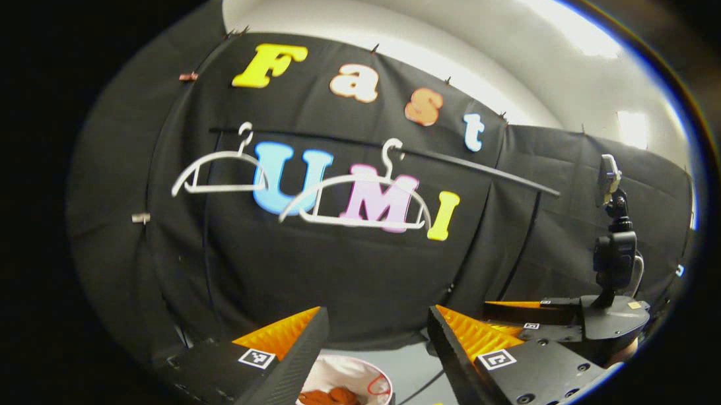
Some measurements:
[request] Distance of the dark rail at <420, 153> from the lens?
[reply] I'd say 14.3 in.
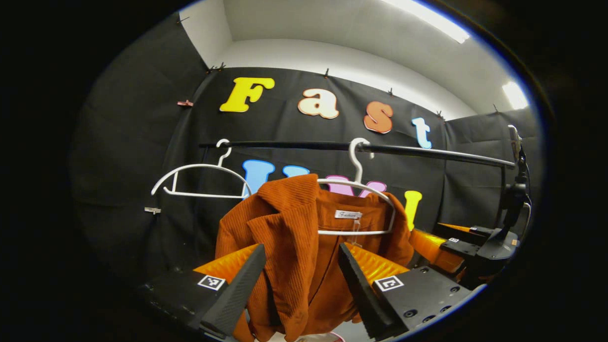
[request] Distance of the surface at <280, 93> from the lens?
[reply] I'd say 33.1 in.
